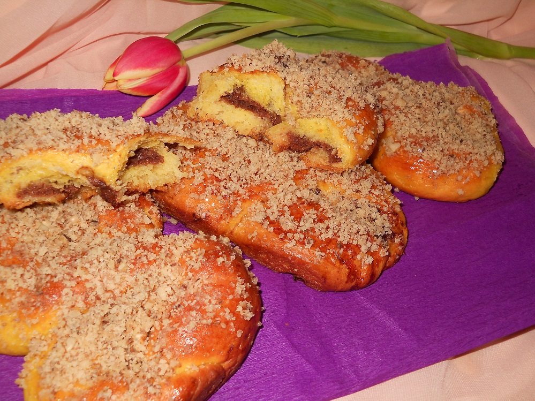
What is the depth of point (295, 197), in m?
0.350
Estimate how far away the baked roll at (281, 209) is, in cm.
37.0
